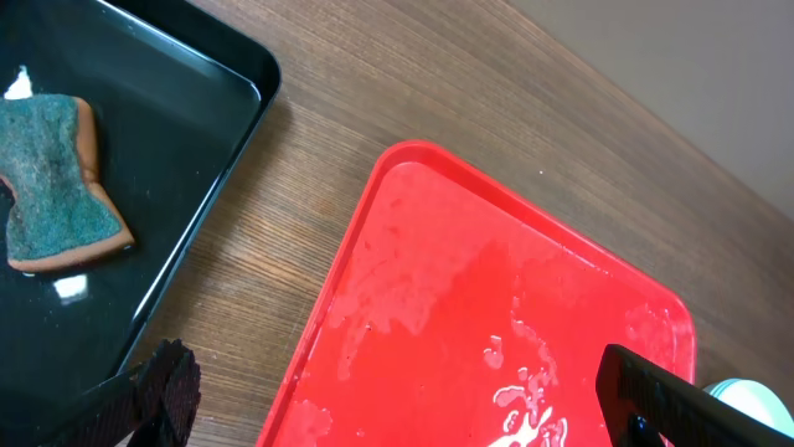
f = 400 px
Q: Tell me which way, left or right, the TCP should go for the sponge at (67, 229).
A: Left.
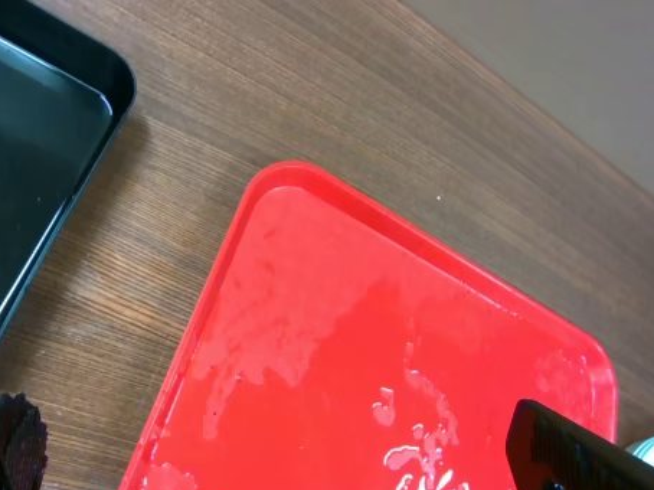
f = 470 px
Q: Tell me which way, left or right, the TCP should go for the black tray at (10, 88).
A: Left.
